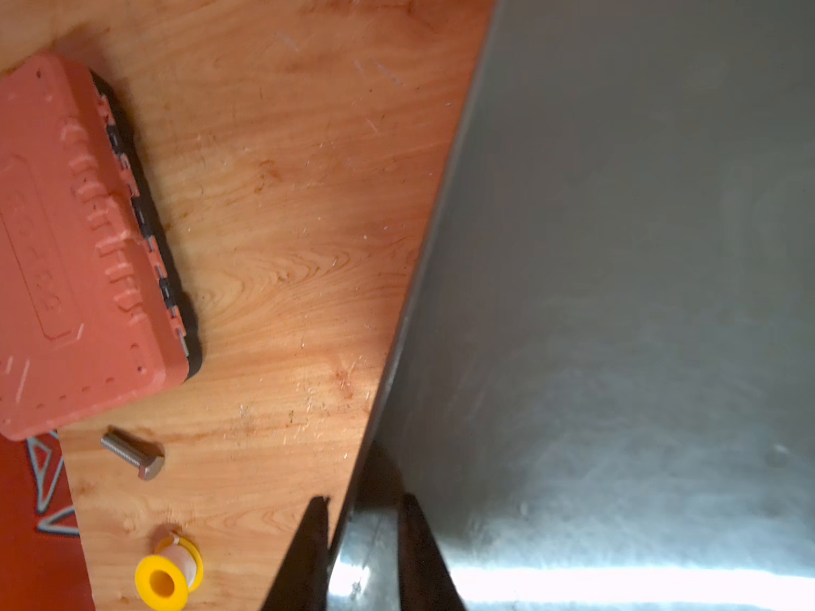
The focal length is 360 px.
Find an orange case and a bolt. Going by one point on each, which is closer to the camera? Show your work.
Orange case: pixel (27, 177), depth ≈ 28.4 cm
Bolt: pixel (148, 462), depth ≈ 34.6 cm
Depths: 28.4 < 34.6
Closer: orange case
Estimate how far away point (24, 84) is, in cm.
27.4
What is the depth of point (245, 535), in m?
0.349
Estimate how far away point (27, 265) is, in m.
0.293
